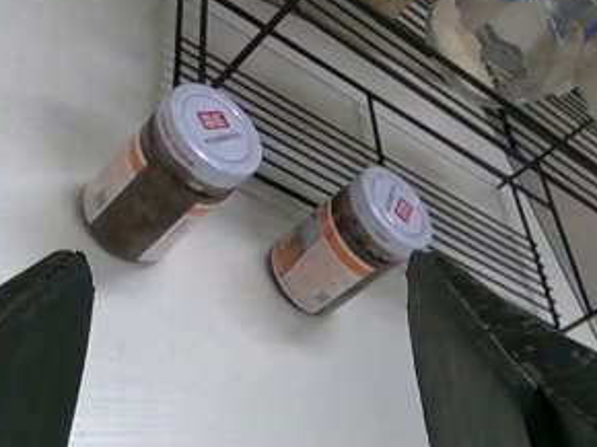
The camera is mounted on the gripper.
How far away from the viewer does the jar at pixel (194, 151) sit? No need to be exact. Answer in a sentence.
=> In this image, the depth of the jar at pixel (194, 151) is roughly 16 in.
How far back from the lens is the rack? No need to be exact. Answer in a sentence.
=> In this image, the depth of the rack is roughly 34 in.
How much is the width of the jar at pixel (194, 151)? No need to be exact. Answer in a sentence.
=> The physical width of the jar at pixel (194, 151) comes out to 2 in.
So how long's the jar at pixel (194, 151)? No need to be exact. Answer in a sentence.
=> Measured along its longest side, the jar at pixel (194, 151) is about 4 in.
